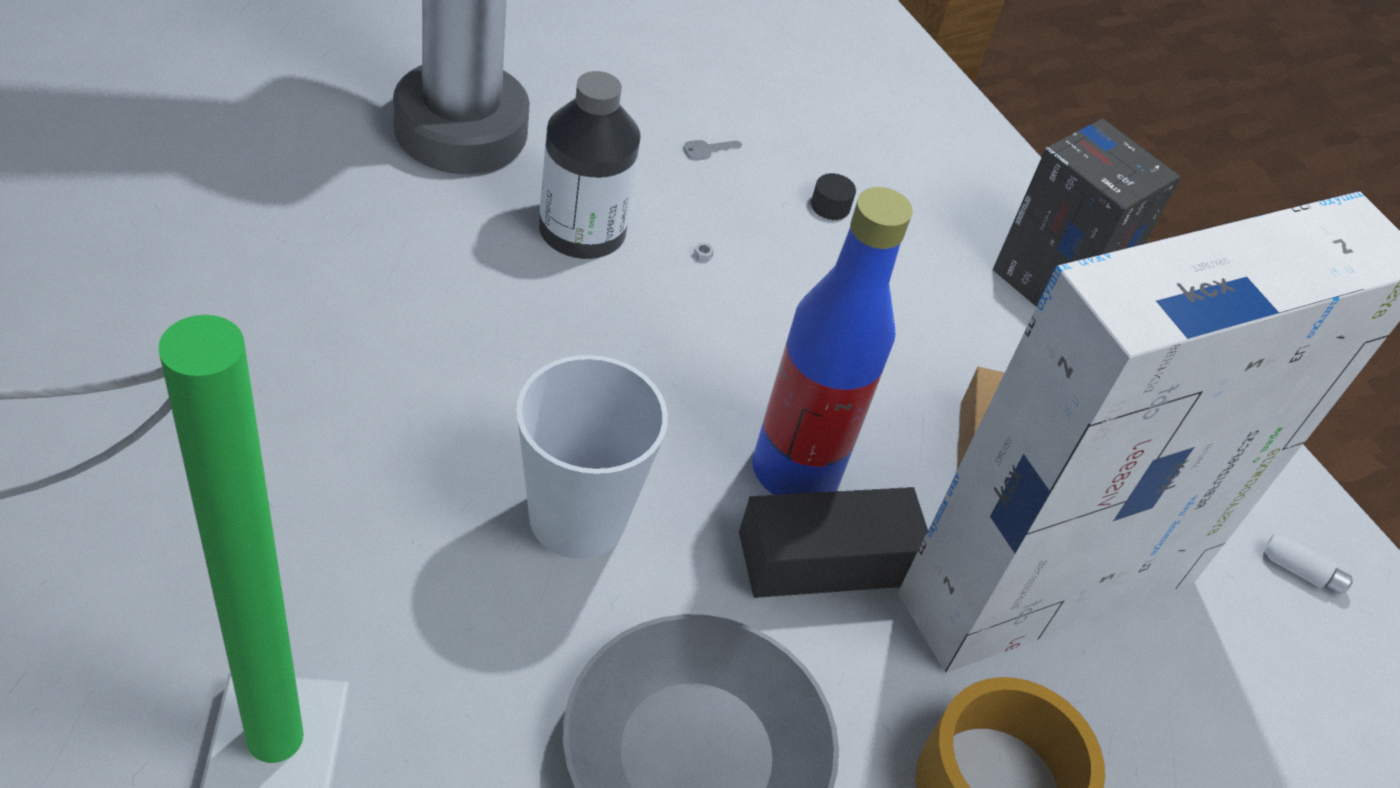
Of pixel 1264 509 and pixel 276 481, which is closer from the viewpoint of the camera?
pixel 276 481

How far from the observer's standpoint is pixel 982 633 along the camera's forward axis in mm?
800

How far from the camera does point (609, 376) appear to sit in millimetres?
812

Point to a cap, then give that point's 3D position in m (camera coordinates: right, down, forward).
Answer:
(833, 196), at (0.101, -0.150, 1.056)

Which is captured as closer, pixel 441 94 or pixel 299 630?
pixel 299 630

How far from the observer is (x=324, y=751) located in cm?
72.4

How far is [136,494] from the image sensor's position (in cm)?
82.3

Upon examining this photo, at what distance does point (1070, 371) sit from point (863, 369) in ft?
0.540

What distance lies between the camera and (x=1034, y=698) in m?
0.773

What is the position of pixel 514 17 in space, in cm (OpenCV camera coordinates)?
(-15.7, -31.8, 117.3)

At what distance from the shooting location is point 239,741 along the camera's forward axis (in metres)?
0.720

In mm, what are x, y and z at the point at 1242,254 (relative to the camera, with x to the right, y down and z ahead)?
(259, -67, 665)

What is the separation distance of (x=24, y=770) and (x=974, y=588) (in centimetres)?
50.8

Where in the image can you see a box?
[1149, 420]

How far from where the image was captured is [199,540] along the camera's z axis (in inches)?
31.86

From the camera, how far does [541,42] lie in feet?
3.796

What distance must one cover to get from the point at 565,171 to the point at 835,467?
0.904 ft

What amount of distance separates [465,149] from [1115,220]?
0.465 m

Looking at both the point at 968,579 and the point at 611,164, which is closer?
the point at 968,579
